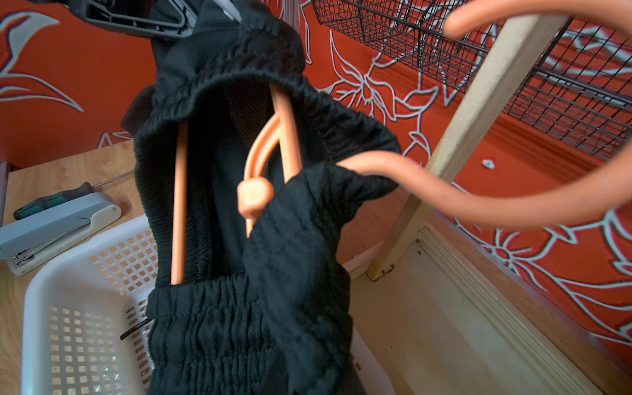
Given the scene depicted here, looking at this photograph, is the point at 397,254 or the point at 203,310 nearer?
the point at 203,310

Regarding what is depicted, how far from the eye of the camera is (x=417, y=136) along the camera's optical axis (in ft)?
1.737

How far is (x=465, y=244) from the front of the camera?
49.7cm

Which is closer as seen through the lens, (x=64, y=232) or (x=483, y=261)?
(x=64, y=232)

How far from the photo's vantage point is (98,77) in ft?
1.653

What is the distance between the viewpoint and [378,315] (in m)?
0.372

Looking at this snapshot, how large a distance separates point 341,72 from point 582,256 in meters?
0.593

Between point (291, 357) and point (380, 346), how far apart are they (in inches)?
13.42

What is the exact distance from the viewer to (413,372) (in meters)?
0.329

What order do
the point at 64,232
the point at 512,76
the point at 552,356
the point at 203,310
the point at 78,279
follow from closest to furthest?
the point at 203,310 → the point at 512,76 → the point at 78,279 → the point at 552,356 → the point at 64,232

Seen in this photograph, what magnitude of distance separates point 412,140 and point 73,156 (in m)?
0.786

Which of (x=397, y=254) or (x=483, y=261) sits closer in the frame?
(x=397, y=254)

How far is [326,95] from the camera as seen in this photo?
9.2cm

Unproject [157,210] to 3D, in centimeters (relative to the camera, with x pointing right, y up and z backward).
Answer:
(-9.1, -0.7, -13.1)

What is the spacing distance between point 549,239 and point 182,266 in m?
0.547

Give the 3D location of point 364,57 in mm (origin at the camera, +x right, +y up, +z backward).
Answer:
(117, 319, -558)

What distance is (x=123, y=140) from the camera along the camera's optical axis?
61.0cm

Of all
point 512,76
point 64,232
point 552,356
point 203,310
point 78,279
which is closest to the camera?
point 203,310

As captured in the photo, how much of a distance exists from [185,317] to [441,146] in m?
0.230

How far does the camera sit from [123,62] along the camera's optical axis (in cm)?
51.5

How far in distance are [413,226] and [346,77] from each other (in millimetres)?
468

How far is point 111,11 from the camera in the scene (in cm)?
15.9

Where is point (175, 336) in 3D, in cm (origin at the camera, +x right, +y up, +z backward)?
(-6.7, -6.2, -11.2)
